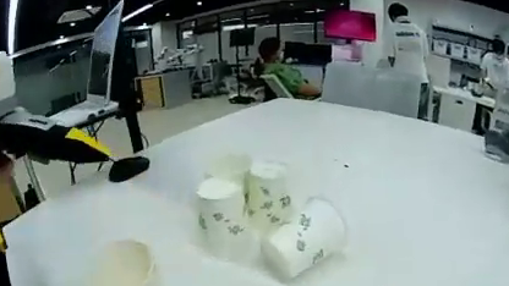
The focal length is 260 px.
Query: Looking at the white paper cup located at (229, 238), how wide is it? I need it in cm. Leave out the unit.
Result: 5.7
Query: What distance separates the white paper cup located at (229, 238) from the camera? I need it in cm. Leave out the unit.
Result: 29.7
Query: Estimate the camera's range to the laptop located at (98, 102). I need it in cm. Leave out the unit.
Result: 53.0
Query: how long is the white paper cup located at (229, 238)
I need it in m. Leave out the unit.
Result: 0.104
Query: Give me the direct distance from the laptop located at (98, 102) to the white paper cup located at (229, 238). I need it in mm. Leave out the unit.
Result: 507
